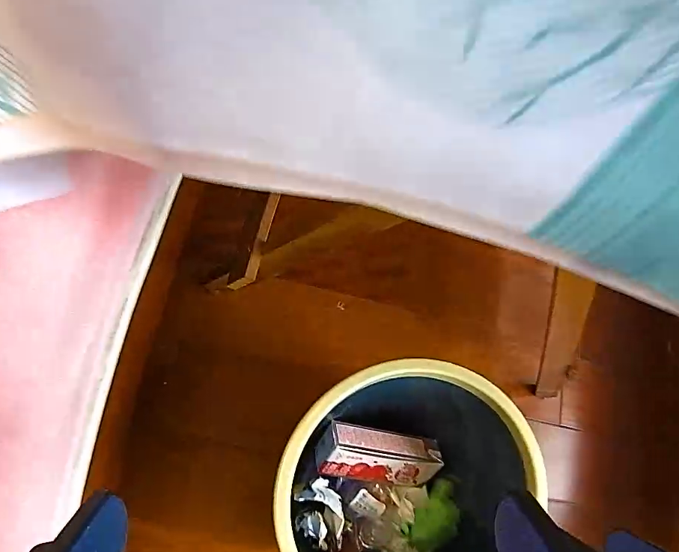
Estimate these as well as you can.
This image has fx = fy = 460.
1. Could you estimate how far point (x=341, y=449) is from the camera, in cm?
About 43.9 cm.
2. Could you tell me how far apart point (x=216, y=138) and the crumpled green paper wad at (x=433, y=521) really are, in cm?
About 47.9 cm.
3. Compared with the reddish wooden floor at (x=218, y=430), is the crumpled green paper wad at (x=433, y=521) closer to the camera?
Yes.
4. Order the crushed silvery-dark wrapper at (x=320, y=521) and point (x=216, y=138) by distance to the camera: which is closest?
Point (x=216, y=138).
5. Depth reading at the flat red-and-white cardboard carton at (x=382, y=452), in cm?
About 45.8 cm.
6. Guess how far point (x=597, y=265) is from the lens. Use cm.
About 10.8 cm.
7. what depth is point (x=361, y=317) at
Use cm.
About 64.3 cm.
